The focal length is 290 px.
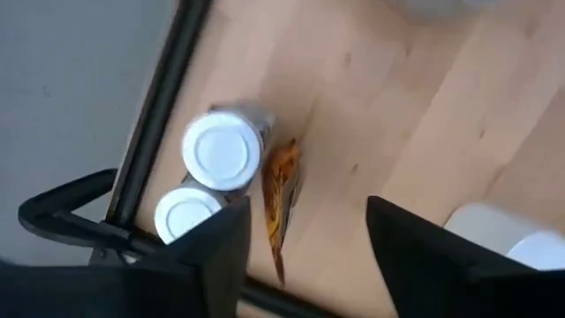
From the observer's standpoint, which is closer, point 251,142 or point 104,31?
point 251,142

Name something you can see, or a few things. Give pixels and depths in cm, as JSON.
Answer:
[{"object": "black frame rail", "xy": [154, 114], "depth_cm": 24.1}, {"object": "orange packet", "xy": [281, 189], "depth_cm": 17.5}]

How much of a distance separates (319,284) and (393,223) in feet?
0.772

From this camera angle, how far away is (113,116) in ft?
3.557

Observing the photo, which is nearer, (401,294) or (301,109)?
(401,294)

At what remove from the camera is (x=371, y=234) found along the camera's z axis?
0.102m

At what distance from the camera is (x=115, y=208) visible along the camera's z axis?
0.258m

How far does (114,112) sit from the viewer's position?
1080 mm

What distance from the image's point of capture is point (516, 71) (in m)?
0.240

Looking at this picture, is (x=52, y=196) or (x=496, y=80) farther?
(x=52, y=196)

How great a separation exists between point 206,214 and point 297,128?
12.4 cm

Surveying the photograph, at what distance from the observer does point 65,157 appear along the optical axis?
1127 mm

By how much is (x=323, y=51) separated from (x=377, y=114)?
2.81 inches

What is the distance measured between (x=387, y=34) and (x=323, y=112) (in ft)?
0.270

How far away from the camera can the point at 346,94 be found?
24.8 centimetres

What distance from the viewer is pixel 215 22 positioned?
9.28 inches

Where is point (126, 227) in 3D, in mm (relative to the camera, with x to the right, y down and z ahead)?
(-146, 61, 262)

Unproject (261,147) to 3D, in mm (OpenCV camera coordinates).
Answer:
(-13, -8, 158)
